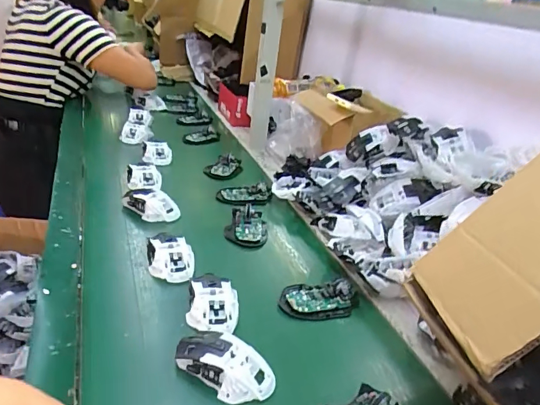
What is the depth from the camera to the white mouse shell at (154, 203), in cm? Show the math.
Opposite edges: (123, 206), (178, 206)
Actual size across the line of sight ~ 10.0 cm
Apparent size = 178 - 123 = 55 px
Focal length ~ 440 px
Depth = focal length * actual size / apparent size = 440 * 10.0 / 55 = 80.0 cm
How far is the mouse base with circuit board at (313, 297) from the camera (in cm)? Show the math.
Opposite edges: (278, 306), (357, 295)
Actual size across the line of sight ~ 11.5 cm
Apparent size = sqrt((357 - 278)**2 + (306 - 295)**2) = 80 px
Depth = focal length * actual size / apparent size = 440 * 11.5 / 80 = 63.2 cm
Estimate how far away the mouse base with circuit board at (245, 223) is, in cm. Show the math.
Opposite edges: (248, 203), (248, 248)
Actual size across the line of sight ~ 7.9 cm
Apparent size = 248 - 203 = 45 px
Depth = focal length * actual size / apparent size = 440 * 7.9 / 45 = 77.2 cm
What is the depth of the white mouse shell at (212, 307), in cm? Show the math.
Opposite edges: (211, 274), (211, 331)
Actual size across the line of sight ~ 7.5 cm
Apparent size = 331 - 274 = 57 px
Depth = focal length * actual size / apparent size = 440 * 7.5 / 57 = 57.9 cm
